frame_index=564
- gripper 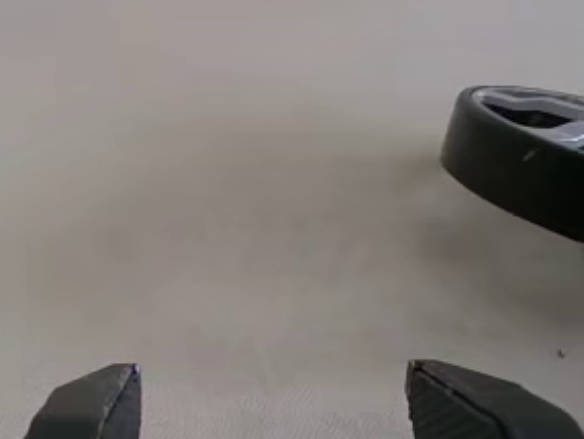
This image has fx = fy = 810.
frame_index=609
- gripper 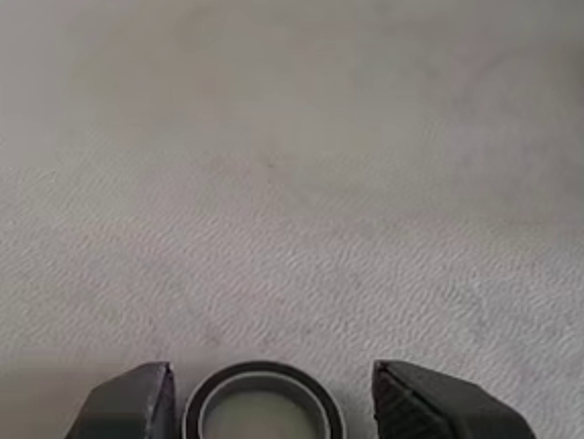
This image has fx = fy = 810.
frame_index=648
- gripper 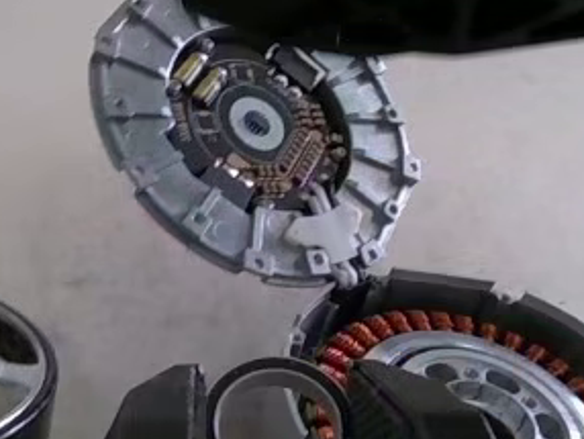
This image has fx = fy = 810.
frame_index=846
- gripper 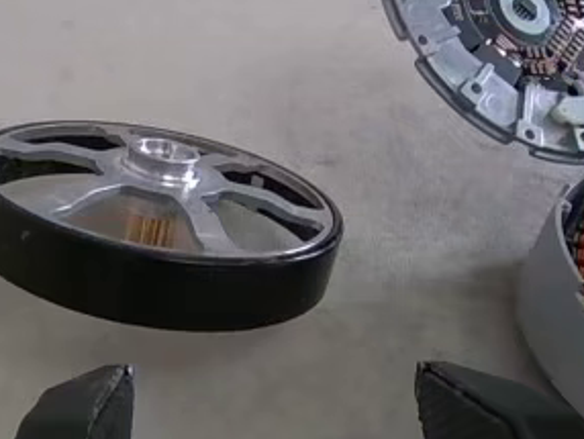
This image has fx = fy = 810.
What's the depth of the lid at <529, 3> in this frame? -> approximately 22.7 cm
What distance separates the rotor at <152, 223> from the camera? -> approximately 16.2 cm
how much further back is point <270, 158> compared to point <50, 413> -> approximately 16.4 cm
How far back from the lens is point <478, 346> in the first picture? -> approximately 16.4 cm
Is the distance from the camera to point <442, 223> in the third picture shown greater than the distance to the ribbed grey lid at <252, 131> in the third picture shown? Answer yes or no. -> yes
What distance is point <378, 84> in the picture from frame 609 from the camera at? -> approximately 14.9 cm
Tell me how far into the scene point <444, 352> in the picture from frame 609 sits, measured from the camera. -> approximately 10.9 cm
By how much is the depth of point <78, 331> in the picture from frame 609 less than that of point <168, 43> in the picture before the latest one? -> 9.4 cm
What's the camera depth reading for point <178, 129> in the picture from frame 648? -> approximately 19.4 cm
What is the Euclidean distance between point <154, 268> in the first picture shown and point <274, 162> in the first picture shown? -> approximately 5.5 cm
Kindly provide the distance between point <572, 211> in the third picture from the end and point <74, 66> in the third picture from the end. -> approximately 8.8 cm
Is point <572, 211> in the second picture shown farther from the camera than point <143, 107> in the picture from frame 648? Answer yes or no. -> no
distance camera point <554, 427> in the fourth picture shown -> approximately 7.6 cm
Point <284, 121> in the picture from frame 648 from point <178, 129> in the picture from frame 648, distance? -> approximately 3.3 cm
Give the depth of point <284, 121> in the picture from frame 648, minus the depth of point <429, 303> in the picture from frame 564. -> 4.0 cm
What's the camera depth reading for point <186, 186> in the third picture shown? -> approximately 18.3 cm
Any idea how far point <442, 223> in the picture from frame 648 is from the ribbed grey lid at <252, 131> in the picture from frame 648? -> approximately 10.3 cm
